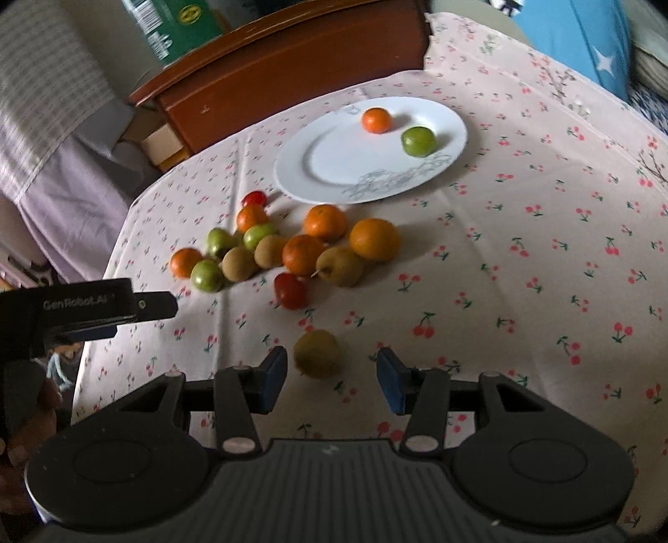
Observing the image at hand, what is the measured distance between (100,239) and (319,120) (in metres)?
0.572

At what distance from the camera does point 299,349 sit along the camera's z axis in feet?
0.555

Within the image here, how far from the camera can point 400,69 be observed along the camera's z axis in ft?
1.330

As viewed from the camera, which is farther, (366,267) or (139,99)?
(139,99)

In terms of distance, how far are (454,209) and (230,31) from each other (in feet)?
1.351

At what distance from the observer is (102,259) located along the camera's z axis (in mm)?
594

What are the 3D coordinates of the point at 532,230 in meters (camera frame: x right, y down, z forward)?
(0.143, -0.036, 0.184)

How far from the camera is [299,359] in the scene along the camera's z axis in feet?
0.553

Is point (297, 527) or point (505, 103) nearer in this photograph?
point (297, 527)

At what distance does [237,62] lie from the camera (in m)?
0.363

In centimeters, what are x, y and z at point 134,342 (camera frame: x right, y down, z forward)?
(-19.4, 6.1, 25.8)

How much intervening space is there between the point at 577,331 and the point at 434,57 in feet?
1.421

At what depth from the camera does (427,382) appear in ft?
0.276

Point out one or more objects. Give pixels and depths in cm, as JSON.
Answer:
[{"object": "lone brown kiwi", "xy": [317, 353], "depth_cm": 16.5}, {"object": "white plate", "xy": [330, 167], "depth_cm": 30.4}, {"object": "red tomato", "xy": [290, 291], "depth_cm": 20.9}, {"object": "green fruit", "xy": [419, 141], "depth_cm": 25.0}]

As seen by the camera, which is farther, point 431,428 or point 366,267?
point 366,267

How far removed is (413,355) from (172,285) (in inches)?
9.56

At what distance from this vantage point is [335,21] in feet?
1.093

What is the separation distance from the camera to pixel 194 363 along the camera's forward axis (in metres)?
0.219
